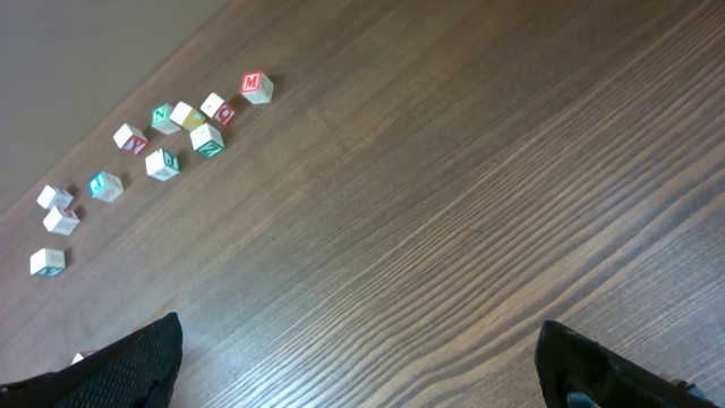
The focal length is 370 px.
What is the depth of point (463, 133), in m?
0.406
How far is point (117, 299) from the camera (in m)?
0.503
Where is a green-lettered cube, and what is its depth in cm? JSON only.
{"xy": [162, 124], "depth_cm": 54.5}
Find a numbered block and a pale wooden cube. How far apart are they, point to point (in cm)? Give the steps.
Numbered block: pixel (257, 86), depth ≈ 49.5 cm
Pale wooden cube: pixel (53, 197), depth ≈ 57.5 cm
Difference in the image plane ≈ 37.6 cm
Depth difference = 57.5 - 49.5 = 8.0 cm
Straight-line distance = √(difference in the image plane² + depth difference²) = √(37.6² + 8.0²) = 38.4 cm
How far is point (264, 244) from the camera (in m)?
0.450
